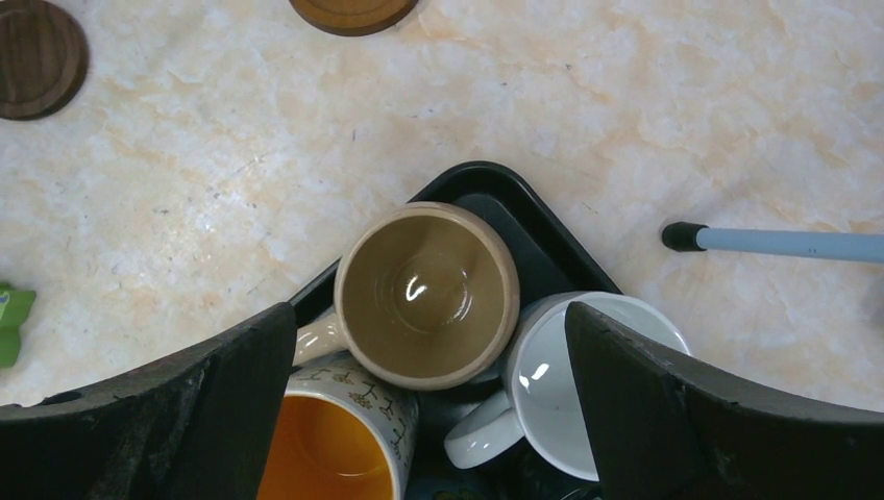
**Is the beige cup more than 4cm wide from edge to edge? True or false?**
true

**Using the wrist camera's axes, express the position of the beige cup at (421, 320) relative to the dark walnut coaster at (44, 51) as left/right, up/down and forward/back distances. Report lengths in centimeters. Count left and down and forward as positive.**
-27.1, +18.8, -2.5

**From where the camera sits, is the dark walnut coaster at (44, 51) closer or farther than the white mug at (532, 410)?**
farther

